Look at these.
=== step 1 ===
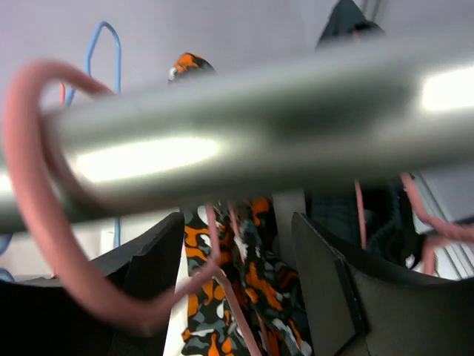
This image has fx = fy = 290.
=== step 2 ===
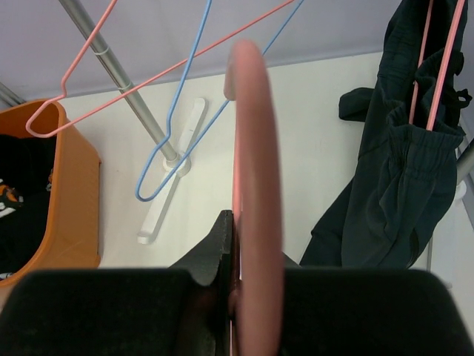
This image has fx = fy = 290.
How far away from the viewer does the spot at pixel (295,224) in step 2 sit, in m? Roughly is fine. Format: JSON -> {"value_m": 0.54}
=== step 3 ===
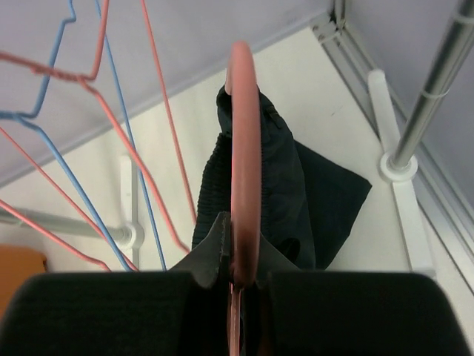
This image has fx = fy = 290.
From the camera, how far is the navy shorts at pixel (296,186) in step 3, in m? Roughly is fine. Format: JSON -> {"value_m": 0.27}
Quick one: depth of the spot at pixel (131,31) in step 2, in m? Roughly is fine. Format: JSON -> {"value_m": 0.69}
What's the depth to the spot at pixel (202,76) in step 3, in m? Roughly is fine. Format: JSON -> {"value_m": 0.67}
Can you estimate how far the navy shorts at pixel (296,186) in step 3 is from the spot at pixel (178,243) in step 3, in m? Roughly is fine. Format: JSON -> {"value_m": 0.36}
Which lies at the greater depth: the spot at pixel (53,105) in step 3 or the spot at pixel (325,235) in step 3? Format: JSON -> {"value": "spot at pixel (53,105) in step 3"}
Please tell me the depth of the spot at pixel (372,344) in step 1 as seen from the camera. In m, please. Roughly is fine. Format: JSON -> {"value_m": 0.06}
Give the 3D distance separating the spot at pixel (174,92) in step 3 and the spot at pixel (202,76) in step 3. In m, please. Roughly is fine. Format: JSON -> {"value_m": 0.07}
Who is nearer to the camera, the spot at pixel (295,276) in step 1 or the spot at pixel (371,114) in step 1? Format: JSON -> {"value": "spot at pixel (371,114) in step 1"}
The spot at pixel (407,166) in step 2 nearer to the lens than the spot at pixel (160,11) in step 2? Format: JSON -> {"value": true}
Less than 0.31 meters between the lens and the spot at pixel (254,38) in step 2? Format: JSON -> {"value": false}
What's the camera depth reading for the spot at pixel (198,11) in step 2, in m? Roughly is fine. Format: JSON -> {"value_m": 0.65}
